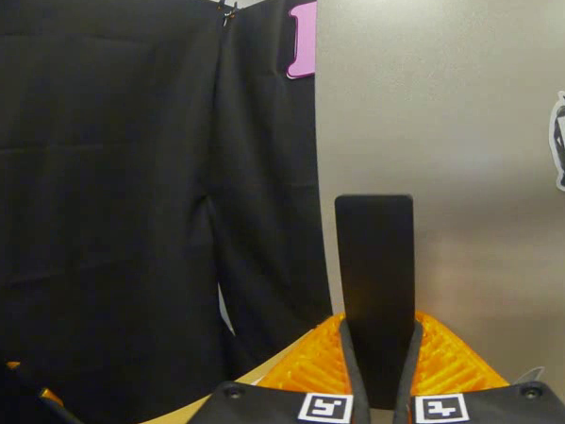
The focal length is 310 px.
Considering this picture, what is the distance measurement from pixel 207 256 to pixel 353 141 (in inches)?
41.33

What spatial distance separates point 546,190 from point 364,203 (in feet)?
0.320

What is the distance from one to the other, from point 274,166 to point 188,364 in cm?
97.3

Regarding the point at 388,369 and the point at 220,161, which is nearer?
the point at 388,369

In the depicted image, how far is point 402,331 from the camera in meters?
0.112

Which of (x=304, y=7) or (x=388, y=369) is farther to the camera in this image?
(x=304, y=7)

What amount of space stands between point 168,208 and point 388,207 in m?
1.060

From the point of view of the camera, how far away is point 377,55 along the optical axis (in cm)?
14.0

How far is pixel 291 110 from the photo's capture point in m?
0.879

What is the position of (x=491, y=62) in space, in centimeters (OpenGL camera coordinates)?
(10.2, 8.8, -10.9)

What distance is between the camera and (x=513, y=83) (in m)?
0.106

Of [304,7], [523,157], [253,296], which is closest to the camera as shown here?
[523,157]

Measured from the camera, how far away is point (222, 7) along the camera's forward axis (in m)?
1.013

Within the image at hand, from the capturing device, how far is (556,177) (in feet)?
0.339

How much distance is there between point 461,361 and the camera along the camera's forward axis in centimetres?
7.9

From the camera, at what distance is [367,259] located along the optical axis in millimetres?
115

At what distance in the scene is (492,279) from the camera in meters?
0.128

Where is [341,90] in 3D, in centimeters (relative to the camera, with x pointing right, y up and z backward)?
(3.0, 7.7, -15.5)

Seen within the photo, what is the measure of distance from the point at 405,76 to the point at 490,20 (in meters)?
0.065

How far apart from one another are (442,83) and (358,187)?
7.8 centimetres

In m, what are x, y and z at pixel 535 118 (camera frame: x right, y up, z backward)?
(0.122, 0.052, -0.104)

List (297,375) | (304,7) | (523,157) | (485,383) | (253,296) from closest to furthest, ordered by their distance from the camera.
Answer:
(485,383)
(297,375)
(523,157)
(304,7)
(253,296)

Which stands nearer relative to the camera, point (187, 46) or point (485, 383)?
point (485, 383)
